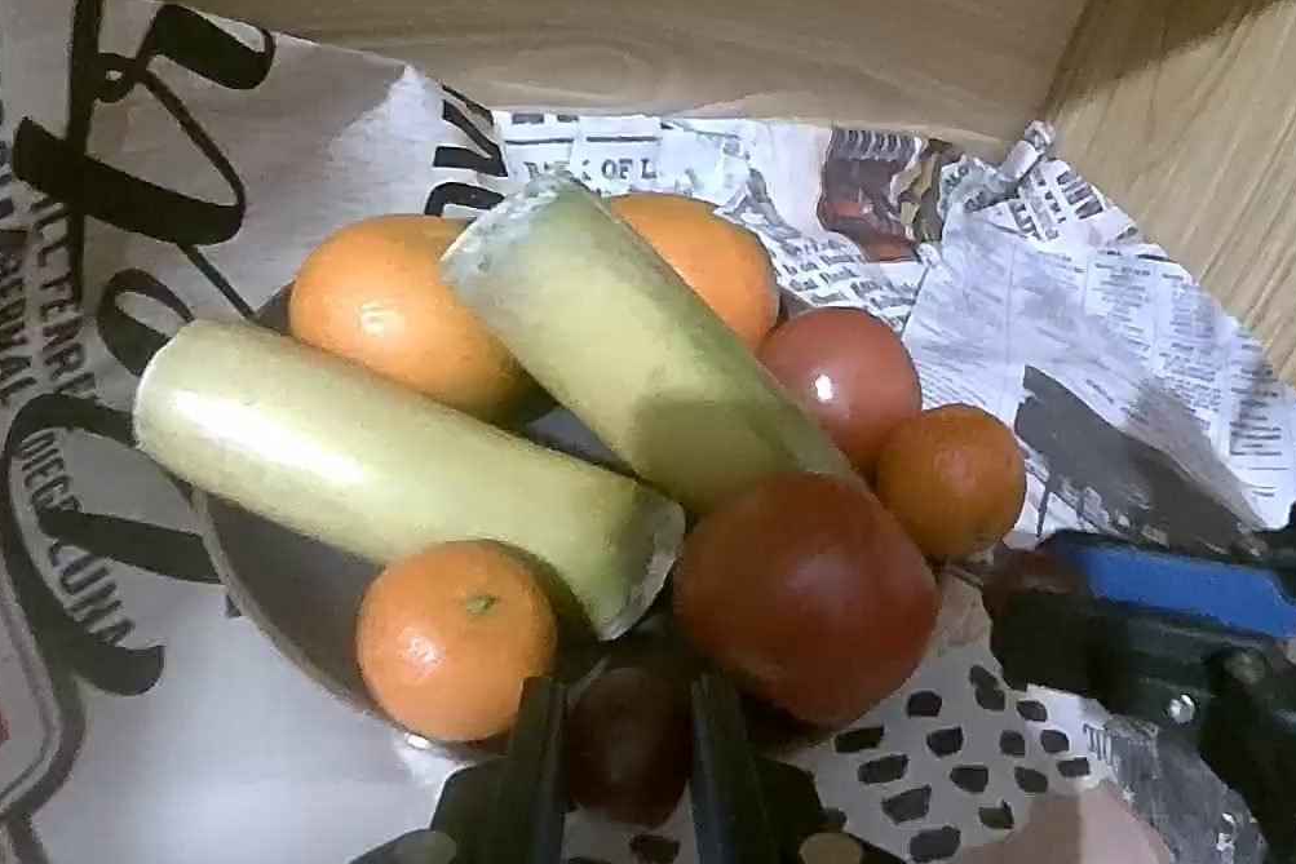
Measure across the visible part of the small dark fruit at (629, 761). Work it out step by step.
Physical size ≈ 2.4 cm
Edges: (629, 665), (629, 823)
Size in pixels = 823 − 665 = 158 px
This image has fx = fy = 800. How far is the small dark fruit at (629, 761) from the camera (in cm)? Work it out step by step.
Distance = focal length × physical size / size in pixels = 800 × 2.4 / 158 = 12.2 cm
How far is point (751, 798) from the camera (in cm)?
8.9
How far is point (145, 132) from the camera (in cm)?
16.8
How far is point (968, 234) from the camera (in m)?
0.402
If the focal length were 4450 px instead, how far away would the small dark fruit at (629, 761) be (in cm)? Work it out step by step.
Distance = focal length × physical size / size in pixels = 4450 × 2.4 / 158 = 67.6 cm
